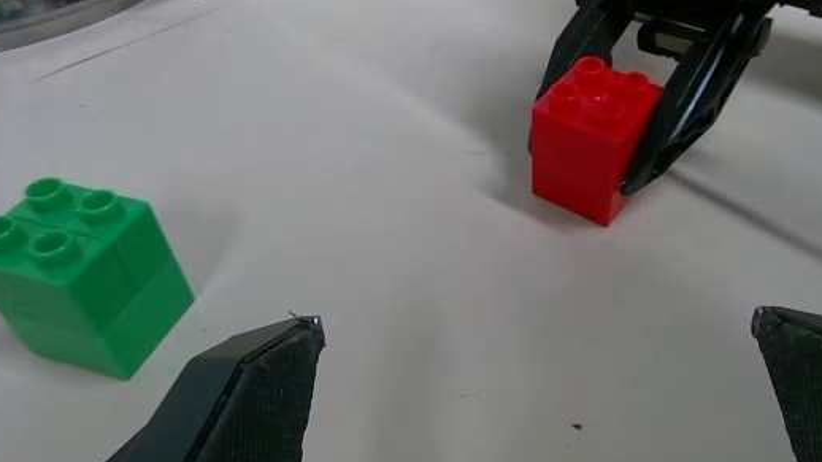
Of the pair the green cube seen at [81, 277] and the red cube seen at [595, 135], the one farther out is the red cube.
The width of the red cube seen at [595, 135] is 3 centimetres.
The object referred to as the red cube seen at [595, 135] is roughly 5 centimetres long.
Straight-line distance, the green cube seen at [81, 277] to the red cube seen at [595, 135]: 14 centimetres.
